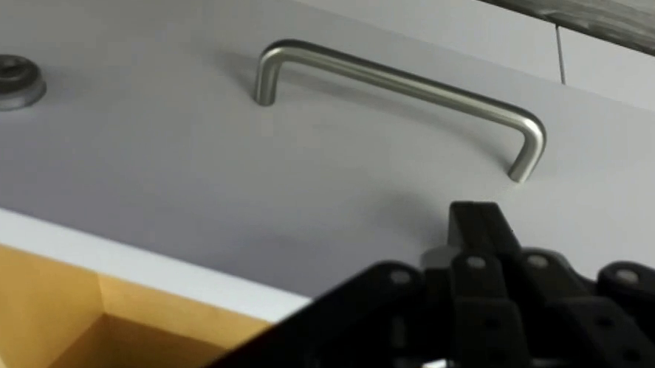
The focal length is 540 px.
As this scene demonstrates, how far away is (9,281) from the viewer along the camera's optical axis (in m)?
0.306

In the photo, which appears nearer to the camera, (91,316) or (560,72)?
(91,316)

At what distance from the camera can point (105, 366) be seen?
0.431 m

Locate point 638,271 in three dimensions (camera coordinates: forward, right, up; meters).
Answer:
(0.116, 0.069, -0.020)

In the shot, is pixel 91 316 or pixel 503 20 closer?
pixel 91 316

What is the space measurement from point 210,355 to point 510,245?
12.79 inches

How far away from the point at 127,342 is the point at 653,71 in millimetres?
808

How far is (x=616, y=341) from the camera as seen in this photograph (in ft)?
0.291

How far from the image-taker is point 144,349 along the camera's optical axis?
42.6cm

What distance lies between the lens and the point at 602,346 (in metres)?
0.088

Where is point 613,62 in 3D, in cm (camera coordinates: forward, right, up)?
(79.9, 43.9, 18.8)

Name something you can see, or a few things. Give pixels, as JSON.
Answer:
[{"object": "open drawer", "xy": [138, 163]}]

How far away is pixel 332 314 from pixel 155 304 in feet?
0.993

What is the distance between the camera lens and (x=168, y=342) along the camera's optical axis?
1.348 feet

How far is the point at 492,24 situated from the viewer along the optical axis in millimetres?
816

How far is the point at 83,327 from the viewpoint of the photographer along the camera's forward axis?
0.387 metres

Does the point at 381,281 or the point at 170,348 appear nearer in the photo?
the point at 381,281
